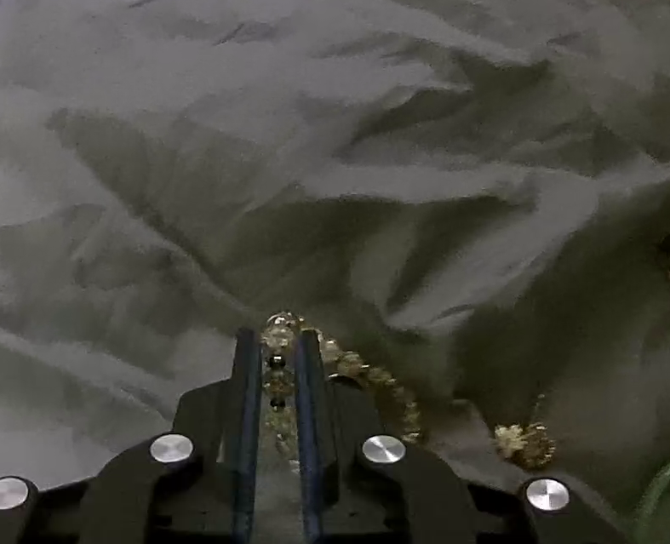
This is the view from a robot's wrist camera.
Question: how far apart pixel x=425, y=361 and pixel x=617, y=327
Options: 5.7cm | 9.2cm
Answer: 9.2cm

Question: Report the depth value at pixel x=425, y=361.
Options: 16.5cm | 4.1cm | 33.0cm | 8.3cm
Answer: 16.5cm

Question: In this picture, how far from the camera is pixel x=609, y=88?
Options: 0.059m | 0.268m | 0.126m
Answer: 0.268m

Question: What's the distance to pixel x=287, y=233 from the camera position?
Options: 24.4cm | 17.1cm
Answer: 17.1cm

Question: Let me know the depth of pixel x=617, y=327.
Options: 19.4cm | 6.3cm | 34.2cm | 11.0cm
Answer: 19.4cm

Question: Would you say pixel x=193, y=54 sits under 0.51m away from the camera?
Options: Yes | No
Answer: Yes

